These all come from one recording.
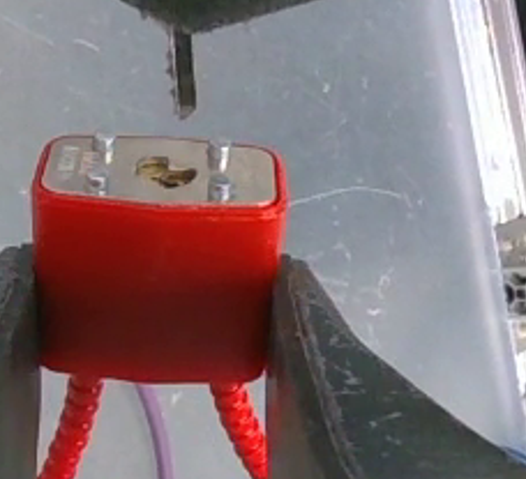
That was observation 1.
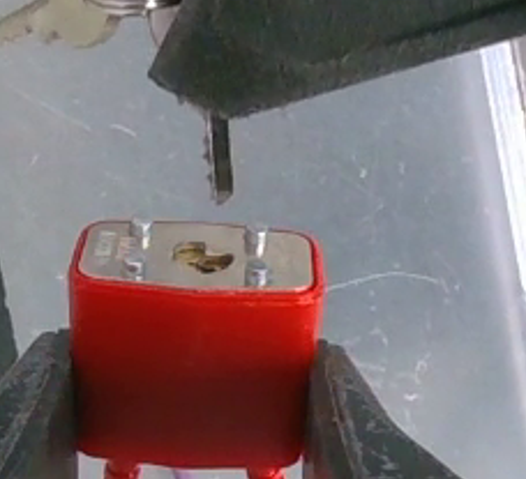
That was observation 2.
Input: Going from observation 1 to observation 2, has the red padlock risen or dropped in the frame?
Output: dropped
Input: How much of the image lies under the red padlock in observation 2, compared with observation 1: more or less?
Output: less
